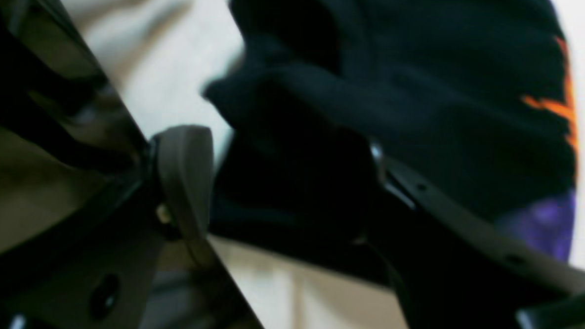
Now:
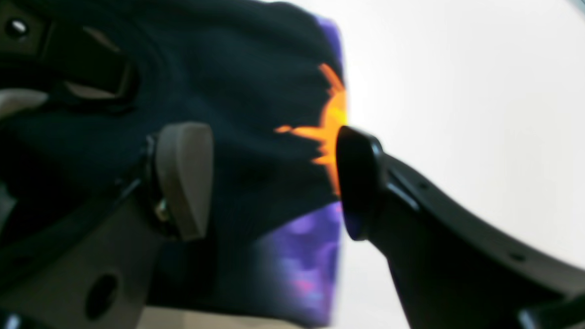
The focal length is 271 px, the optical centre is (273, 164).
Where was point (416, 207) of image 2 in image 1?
on the gripper
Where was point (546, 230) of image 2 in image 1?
out of view
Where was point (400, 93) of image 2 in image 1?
out of view
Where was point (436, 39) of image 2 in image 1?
out of view
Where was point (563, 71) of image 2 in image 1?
out of view
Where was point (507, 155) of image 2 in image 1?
out of view
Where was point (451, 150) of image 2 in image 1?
out of view
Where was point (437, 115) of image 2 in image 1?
out of view
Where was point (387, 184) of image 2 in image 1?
on the gripper
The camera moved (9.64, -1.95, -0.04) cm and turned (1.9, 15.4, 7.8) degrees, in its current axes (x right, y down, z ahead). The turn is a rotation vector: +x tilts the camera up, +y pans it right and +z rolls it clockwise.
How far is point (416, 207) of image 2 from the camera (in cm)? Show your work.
Match in image 1: it moves with the camera, so can't triangulate
Estimated depth ≈ 6.8 cm
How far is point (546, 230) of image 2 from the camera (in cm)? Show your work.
Match in image 1: out of view, so can't triangulate
Estimated depth ≈ 22.9 cm
